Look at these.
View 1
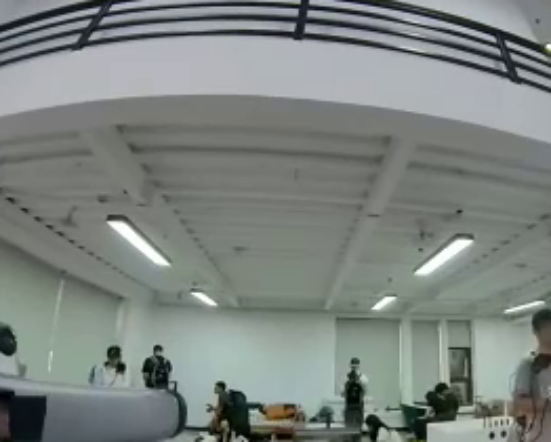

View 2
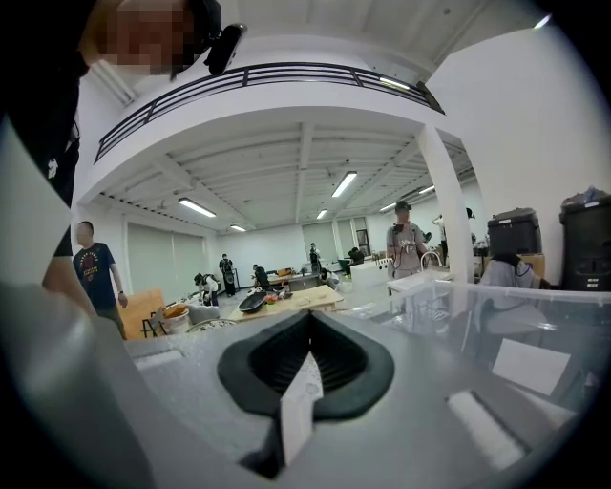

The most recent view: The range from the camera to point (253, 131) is 1.5 metres.
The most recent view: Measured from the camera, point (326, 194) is 4.0 metres away.
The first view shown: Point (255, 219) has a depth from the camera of 3.3 metres.
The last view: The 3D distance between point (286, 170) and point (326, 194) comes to 1.8 metres.
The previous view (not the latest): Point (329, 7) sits 2.1 metres from the camera.
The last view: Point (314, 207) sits 4.8 metres from the camera.
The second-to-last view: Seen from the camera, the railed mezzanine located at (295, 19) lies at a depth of 2.1 metres.
